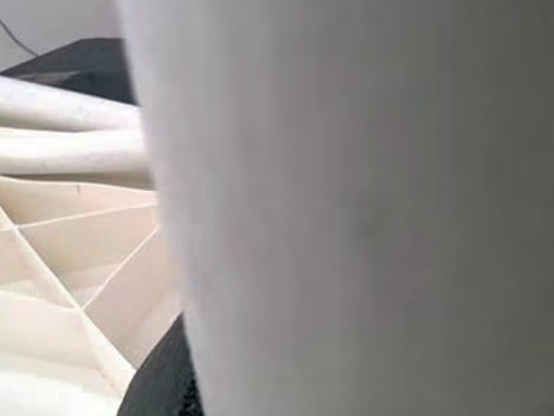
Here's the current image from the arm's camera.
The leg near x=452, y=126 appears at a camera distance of 4 cm.
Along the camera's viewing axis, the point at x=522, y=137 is 4 cm out.
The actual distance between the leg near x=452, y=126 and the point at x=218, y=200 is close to 2 cm.
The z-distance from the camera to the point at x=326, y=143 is 5 cm.
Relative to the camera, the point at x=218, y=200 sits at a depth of 6 cm.
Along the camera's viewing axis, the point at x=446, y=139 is 5 cm out.
